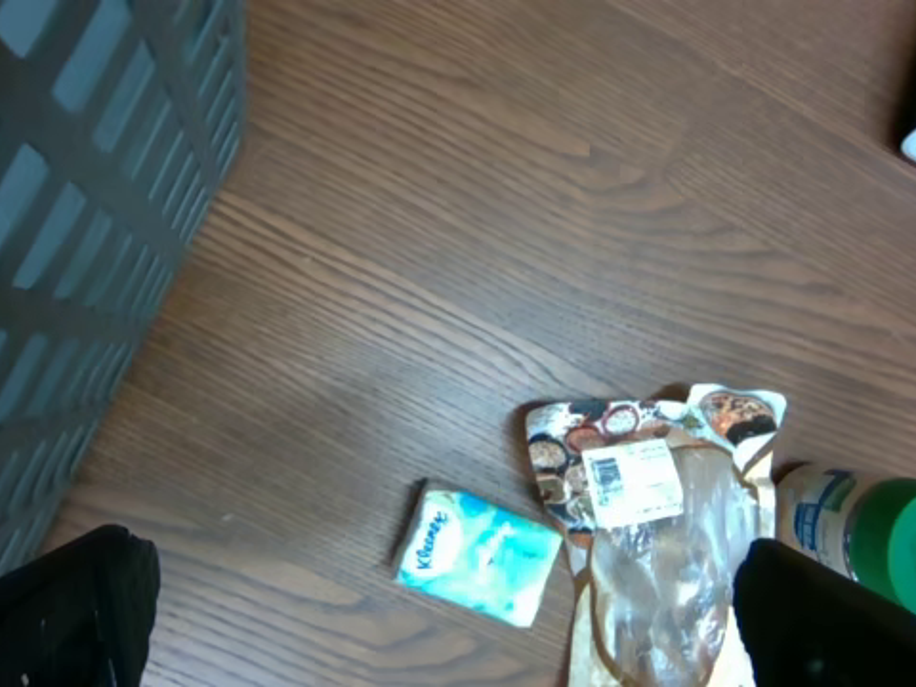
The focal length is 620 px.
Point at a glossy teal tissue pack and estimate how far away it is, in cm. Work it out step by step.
Position in the image: (478, 554)
Opposite edges: (408, 528), (546, 579)
Apparent size = sqrt((546 - 408)^2 + (579 - 528)^2) = 147 px
Actual size: about 7.6 cm
Distance = focal length * actual size / apparent size = 620 * 7.6 / 147 = 32.1 cm
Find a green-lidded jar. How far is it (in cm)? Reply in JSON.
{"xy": [901, 533], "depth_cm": 28.9}
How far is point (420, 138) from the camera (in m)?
0.349
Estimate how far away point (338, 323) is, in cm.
33.5
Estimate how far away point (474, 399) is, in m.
0.345
